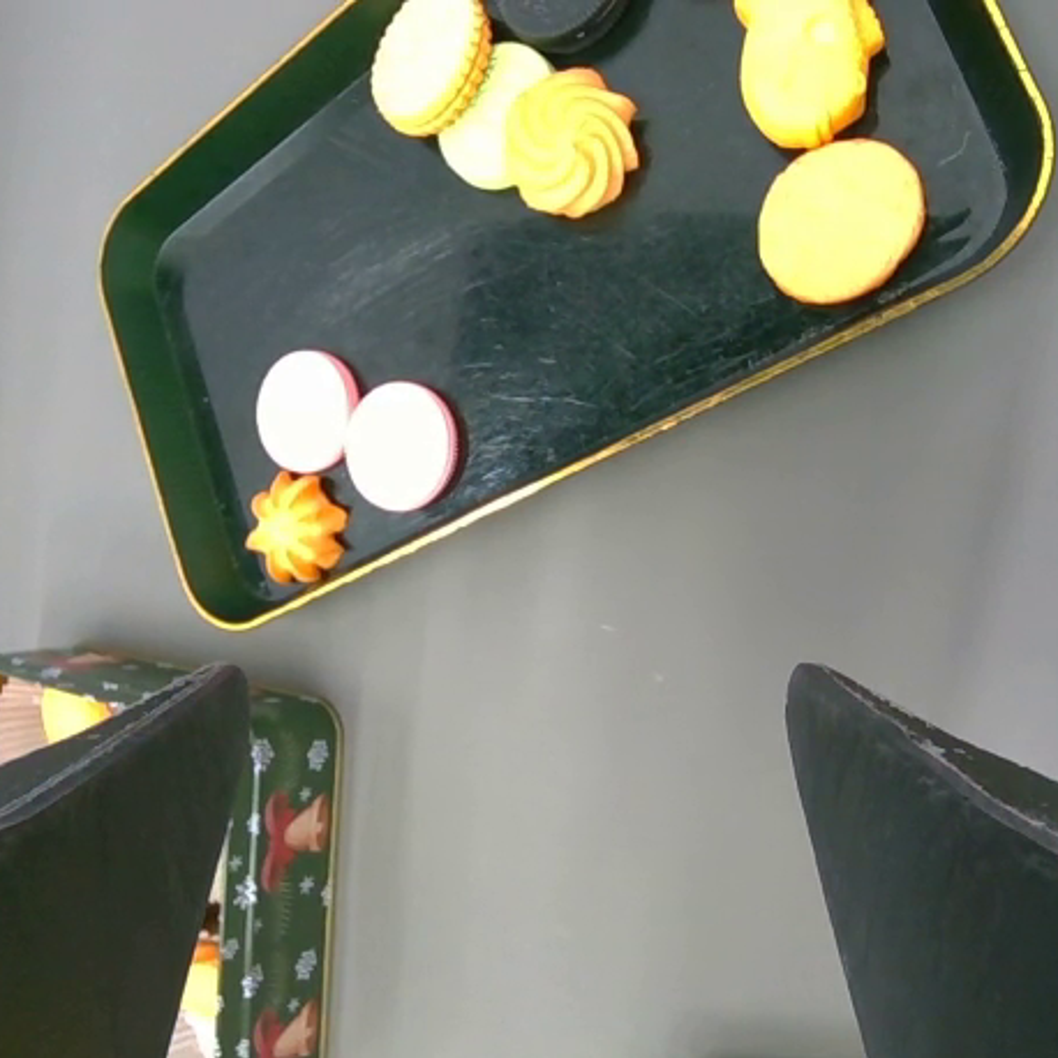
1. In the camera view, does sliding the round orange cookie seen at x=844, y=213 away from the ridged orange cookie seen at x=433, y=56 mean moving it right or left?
right
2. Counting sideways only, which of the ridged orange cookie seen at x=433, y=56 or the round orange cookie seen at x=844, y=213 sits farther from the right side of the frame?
the ridged orange cookie
